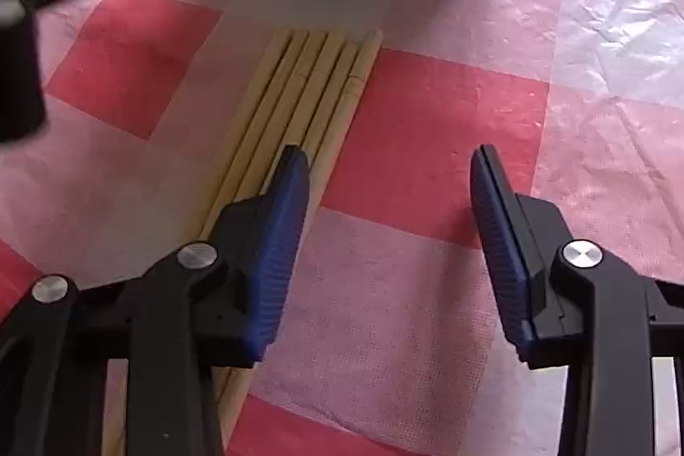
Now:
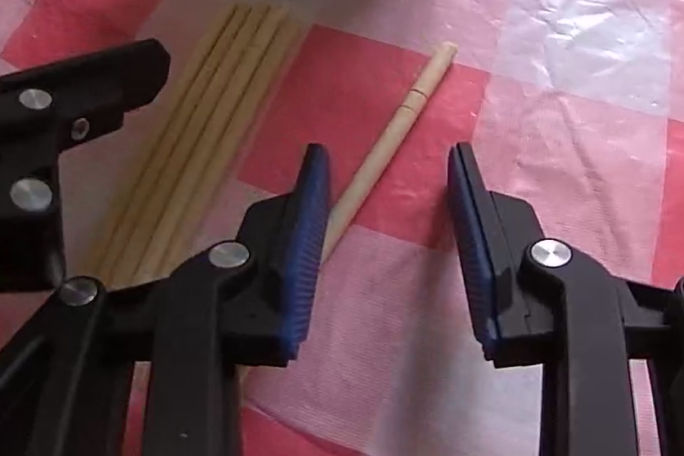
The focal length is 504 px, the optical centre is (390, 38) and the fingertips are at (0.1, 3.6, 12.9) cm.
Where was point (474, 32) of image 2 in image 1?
[529, 45]
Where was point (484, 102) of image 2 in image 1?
[547, 112]
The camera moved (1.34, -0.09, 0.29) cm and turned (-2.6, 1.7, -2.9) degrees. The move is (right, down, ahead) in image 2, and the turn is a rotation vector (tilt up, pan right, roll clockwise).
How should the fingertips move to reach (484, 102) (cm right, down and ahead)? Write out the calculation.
Match in image 1: (547, 112)
Lens distortion: too large to triangulate
Estimated depth ≈ 13.6 cm
Right of the camera = (x − centre x) × depth ÷ focal length = (484 − 390) × 13.6 ÷ 504 = 2.5 cm
Down from the camera = (y − centre y) × depth ÷ focal length = (102 − 38) × 13.6 ÷ 504 = 1.7 cm
From the fingertips = (right, down, depth) − fingertips = (2.5, 1.7, 13.6) − (0.1, 3.6, 12.9) = (2.4, -1.9, 0.7) cm
Between the fingers? maybe
